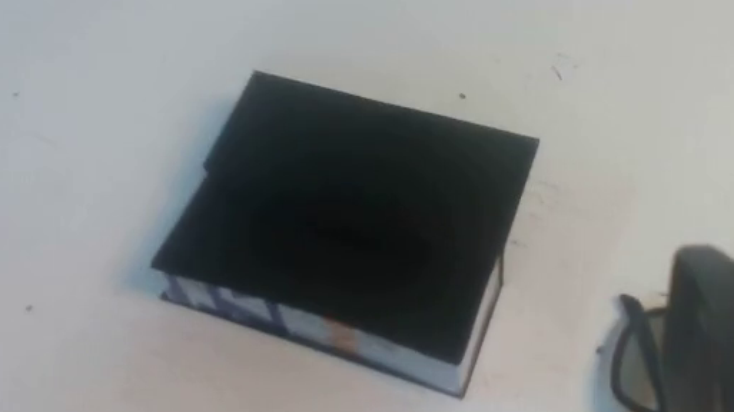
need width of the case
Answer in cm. 16.6 cm
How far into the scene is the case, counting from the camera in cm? 42.9 cm
